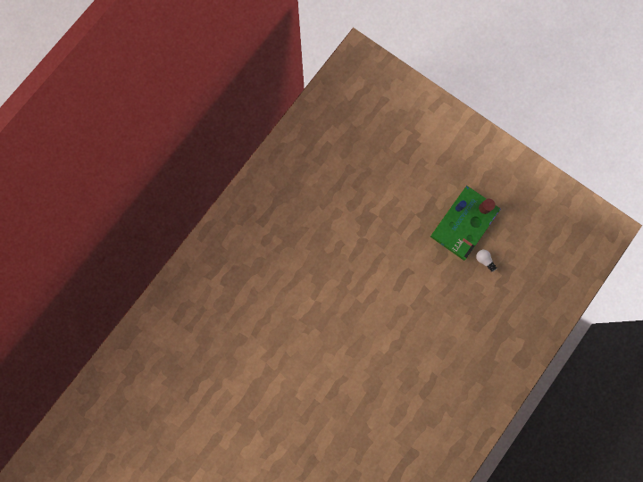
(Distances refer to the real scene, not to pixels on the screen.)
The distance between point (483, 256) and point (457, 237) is 2.1 inches.
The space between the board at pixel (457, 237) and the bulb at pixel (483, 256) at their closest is 0.4 inches.
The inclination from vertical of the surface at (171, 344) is 90°.
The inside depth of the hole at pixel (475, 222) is 0.3 inches.
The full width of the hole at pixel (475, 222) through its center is 0.8 inches.
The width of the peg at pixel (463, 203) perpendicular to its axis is 0.5 inches.
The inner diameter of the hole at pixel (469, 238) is 0.5 inches.
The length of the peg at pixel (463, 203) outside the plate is 1.3 inches.
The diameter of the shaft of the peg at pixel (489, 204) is 0.8 inches.
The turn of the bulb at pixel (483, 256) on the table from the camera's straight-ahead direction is 36°.
